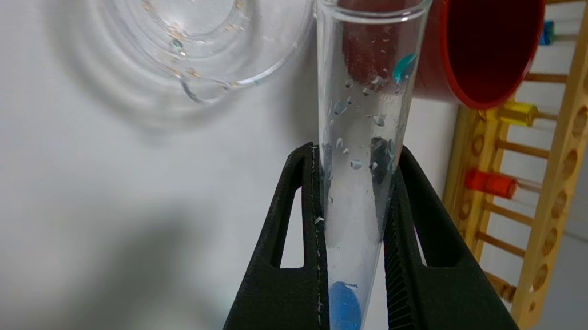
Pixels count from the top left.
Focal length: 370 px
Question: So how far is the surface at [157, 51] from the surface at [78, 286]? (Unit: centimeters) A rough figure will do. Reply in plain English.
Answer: The vector from the surface at [157, 51] to the surface at [78, 286] has a length of 12 centimetres.

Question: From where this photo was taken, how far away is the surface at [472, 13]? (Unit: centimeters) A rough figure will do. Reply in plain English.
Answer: The z-distance from the camera to the surface at [472, 13] is 20 centimetres.

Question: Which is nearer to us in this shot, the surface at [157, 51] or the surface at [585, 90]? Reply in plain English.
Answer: Comparing the surface at [157, 51] with the surface at [585, 90], the nearer to the camera is the surface at [157, 51].

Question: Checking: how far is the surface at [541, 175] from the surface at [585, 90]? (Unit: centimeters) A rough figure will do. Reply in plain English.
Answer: The actual distance between the surface at [541, 175] and the surface at [585, 90] is close to 21 centimetres.

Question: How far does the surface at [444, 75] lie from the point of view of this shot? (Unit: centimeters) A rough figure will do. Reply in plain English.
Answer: The distance between the lens and the surface at [444, 75] is 15 centimetres.

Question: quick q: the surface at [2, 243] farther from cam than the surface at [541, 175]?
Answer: no

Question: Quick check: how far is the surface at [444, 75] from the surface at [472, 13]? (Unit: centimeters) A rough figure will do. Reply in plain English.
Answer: The segment joining the surface at [444, 75] and the surface at [472, 13] has a length of 7 centimetres.

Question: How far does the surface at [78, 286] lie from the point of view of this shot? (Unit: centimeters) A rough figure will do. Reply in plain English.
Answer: In this image, the depth of the surface at [78, 286] is roughly 18 centimetres.

